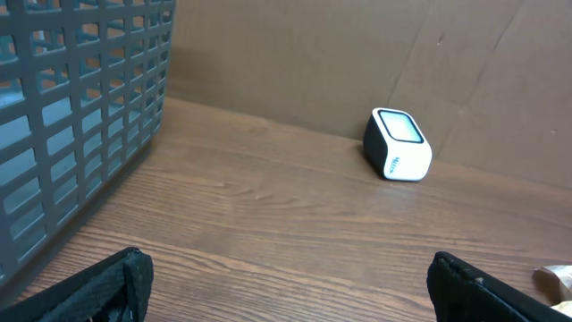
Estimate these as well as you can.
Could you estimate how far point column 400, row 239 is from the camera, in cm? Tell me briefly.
It's about 38 centimeters away.
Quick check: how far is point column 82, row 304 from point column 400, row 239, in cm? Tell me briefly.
37 centimeters or so.
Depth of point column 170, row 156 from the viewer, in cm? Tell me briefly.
Around 43 centimeters.
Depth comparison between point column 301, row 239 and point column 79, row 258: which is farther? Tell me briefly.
Point column 301, row 239 is deeper.
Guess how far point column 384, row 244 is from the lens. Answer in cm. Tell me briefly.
36 centimeters.
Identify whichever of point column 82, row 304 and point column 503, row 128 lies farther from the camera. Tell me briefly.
That's point column 503, row 128.
